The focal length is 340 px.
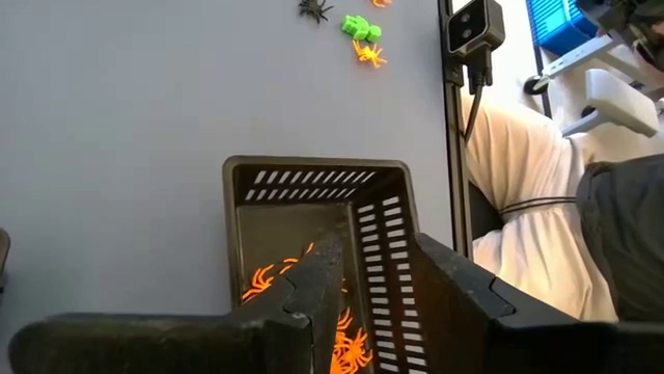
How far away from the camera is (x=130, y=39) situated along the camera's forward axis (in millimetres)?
202

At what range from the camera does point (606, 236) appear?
640 millimetres

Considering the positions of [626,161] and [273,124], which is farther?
[626,161]

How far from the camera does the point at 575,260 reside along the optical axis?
0.643 metres

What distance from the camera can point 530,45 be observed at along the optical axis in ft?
6.648

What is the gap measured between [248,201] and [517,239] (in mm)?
640

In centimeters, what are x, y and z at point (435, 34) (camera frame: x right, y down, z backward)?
(10.3, -16.0, -34.4)

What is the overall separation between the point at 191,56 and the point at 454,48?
0.239m

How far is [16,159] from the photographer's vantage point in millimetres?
164

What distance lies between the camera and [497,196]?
768 mm

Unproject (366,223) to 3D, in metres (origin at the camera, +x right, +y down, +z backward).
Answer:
(0.022, 0.023, -0.231)

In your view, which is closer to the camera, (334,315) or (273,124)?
(334,315)

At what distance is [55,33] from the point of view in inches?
7.24

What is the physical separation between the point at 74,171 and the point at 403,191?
0.596ft

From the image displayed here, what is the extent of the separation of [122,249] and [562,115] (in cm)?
227.8

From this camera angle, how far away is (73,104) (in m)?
0.180

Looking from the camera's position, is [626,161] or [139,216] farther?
[626,161]
